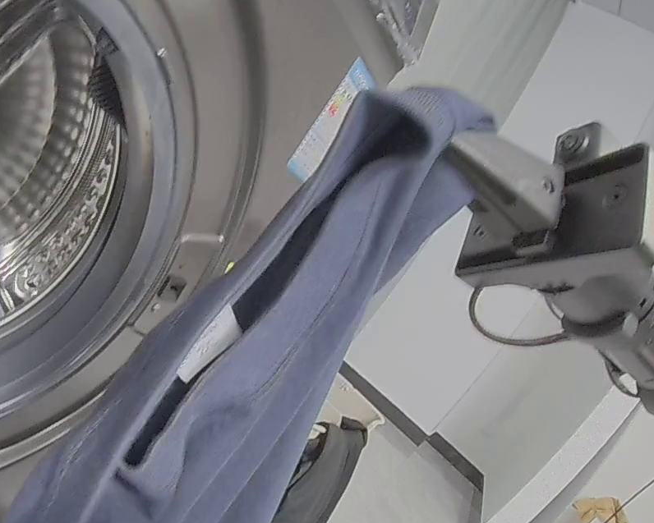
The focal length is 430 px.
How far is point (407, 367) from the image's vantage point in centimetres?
248.0

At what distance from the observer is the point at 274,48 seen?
0.944 feet

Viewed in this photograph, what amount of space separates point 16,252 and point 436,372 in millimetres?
2311

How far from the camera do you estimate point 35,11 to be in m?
0.369

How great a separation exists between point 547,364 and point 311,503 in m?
2.240

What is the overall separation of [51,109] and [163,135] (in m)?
0.324

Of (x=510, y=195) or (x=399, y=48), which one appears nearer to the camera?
(x=510, y=195)

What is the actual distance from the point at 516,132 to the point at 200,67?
2.674 meters

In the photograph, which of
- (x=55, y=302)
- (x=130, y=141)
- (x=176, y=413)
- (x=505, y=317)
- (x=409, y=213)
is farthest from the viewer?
(x=505, y=317)

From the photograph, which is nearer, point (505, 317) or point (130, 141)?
point (130, 141)

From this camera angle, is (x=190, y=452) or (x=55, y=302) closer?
(x=190, y=452)

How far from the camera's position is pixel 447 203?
0.177 meters

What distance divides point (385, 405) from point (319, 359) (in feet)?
7.972

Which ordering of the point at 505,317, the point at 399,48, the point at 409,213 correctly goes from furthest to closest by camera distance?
the point at 505,317 > the point at 399,48 > the point at 409,213

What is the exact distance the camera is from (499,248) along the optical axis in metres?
0.217

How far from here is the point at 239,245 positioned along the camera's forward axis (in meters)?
0.367

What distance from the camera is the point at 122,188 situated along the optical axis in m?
0.288

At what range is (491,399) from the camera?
245.0 centimetres

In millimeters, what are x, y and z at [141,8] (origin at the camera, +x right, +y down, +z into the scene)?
(-92, -145, 208)

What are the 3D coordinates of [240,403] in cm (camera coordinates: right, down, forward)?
(-3.2, 5.4, 15.5)

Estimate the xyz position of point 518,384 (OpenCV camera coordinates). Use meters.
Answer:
(1.139, 0.667, 2.425)

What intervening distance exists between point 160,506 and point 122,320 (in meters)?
0.193

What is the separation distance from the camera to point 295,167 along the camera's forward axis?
370mm
